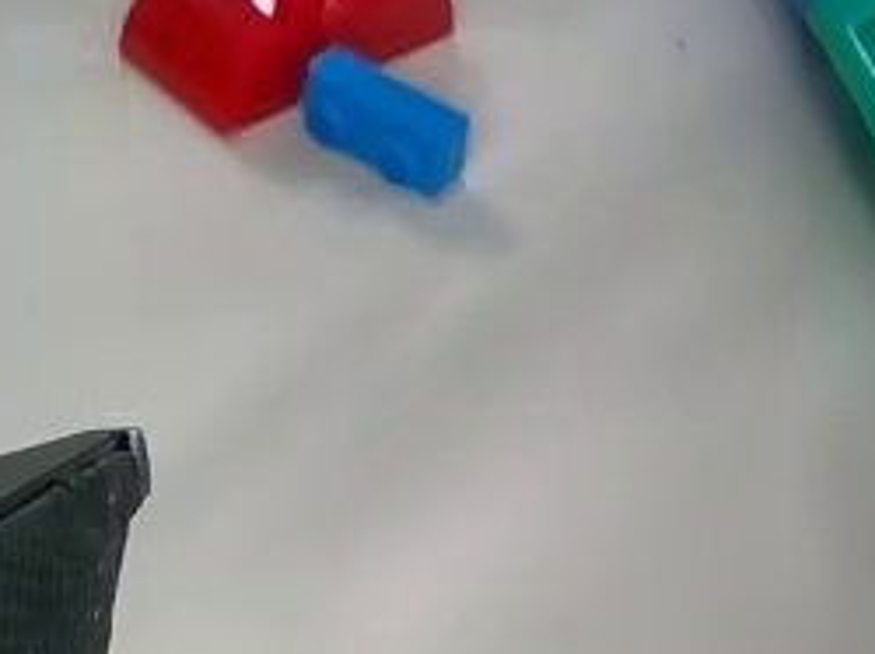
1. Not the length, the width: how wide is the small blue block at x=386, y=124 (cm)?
That'd be about 1.7 centimetres.
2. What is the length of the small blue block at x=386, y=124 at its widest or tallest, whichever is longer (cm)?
Around 3.3 centimetres long.
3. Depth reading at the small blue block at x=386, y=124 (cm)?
That's 25.5 centimetres.
